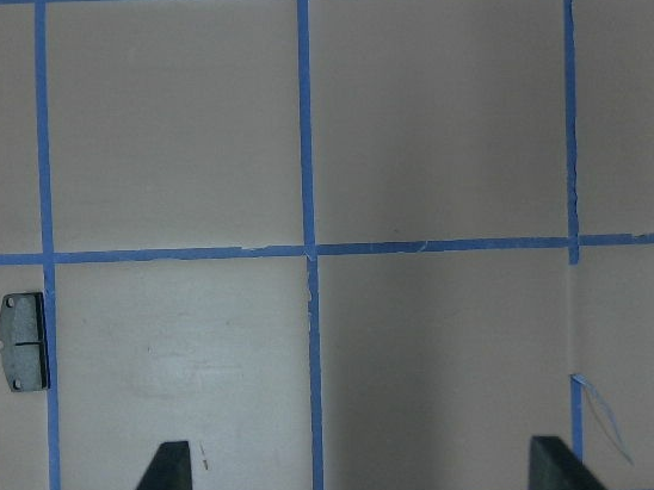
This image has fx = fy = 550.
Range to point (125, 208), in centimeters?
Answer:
50.3 cm
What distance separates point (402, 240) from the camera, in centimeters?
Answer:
51.2 cm
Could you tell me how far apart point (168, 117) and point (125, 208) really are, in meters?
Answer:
0.092 m
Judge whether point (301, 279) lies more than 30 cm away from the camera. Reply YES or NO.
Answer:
YES
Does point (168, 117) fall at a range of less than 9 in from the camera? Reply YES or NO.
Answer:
NO
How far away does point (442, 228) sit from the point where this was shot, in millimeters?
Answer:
513 mm
